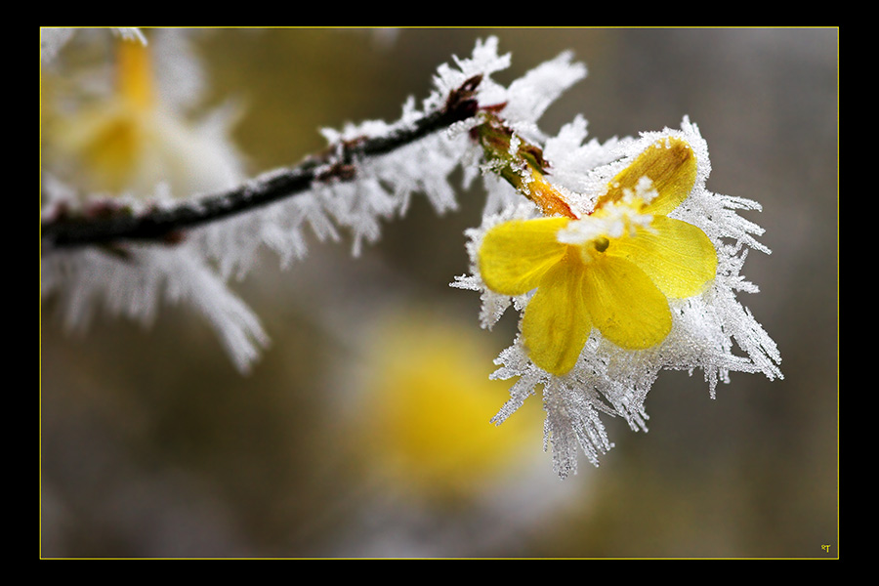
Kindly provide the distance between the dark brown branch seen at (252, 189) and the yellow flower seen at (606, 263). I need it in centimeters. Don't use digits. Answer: Four centimetres
